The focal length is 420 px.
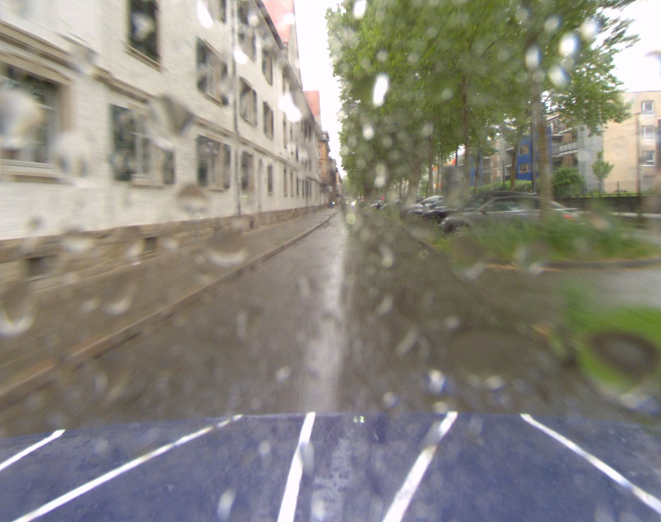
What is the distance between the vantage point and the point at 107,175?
7911 mm

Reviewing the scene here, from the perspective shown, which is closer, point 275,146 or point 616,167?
point 275,146

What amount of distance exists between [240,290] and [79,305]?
261cm

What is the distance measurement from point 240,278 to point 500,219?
8215 mm

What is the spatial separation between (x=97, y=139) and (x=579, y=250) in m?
9.84

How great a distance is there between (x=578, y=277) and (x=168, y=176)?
9.42 m

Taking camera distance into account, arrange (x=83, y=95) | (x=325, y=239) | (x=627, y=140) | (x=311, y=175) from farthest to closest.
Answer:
(x=627, y=140), (x=311, y=175), (x=325, y=239), (x=83, y=95)

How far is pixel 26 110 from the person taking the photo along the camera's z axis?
20.7 ft

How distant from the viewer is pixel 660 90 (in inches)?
1794

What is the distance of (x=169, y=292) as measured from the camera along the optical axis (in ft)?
22.6

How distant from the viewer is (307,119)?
4020 cm

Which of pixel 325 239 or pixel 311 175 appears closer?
pixel 325 239

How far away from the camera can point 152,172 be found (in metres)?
9.80

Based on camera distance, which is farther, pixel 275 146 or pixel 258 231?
pixel 275 146

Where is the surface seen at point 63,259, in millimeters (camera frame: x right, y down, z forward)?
(-4360, -39, 6663)

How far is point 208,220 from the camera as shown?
12939mm

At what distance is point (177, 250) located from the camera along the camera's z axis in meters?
10.8

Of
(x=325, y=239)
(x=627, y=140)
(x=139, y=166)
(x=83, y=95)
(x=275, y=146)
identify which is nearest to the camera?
(x=83, y=95)

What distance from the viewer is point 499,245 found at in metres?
10.2

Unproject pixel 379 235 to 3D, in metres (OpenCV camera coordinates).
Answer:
(2.02, -1.16, 18.18)

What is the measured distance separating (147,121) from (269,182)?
12.1m

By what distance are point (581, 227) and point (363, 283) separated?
5.02 metres

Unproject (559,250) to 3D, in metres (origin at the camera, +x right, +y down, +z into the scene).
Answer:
(4.73, -0.26, 9.03)
